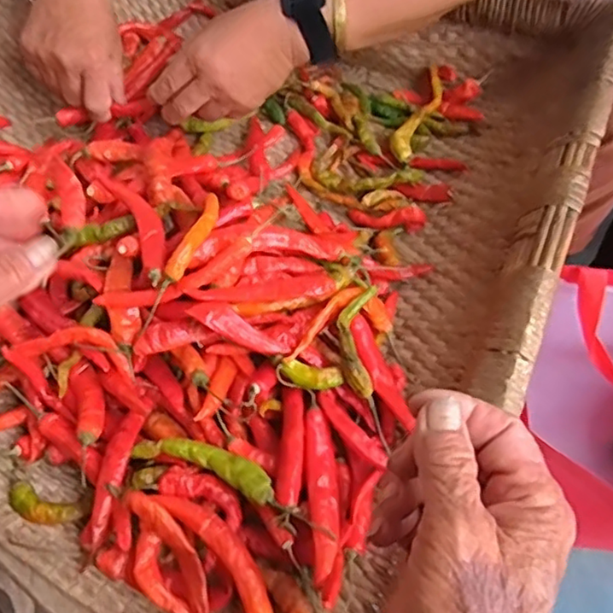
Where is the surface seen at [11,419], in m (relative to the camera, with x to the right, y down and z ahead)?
(-0.200, 0.077, 0.423)

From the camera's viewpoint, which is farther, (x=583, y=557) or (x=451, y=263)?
(x=583, y=557)

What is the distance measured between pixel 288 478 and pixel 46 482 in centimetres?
16.0

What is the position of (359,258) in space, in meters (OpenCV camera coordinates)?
(0.038, -0.035, 0.457)

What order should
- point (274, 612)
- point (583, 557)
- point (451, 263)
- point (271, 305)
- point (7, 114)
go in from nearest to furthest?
point (274, 612) < point (271, 305) < point (451, 263) < point (7, 114) < point (583, 557)

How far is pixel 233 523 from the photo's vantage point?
14.53 inches

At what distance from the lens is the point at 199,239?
15.87 inches

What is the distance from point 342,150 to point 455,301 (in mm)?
206

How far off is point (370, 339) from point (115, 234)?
0.193 metres

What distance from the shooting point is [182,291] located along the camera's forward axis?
15.72 inches

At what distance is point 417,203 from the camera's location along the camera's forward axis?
0.547 meters

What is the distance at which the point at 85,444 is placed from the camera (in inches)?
14.72

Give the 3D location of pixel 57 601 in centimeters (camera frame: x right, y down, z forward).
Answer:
(-14.3, 17.0, 36.0)

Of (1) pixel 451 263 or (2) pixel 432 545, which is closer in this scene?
(2) pixel 432 545

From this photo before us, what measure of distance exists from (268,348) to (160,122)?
0.333 metres

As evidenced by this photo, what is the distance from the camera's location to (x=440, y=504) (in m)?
0.219

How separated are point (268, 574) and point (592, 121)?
0.384 m

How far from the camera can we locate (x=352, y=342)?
40.5cm

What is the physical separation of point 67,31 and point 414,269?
0.342 metres

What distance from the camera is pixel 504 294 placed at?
41.4 centimetres

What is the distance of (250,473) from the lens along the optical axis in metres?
0.371

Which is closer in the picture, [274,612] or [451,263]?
[274,612]

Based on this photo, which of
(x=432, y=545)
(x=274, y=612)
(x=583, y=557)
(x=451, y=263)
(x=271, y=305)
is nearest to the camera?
(x=432, y=545)
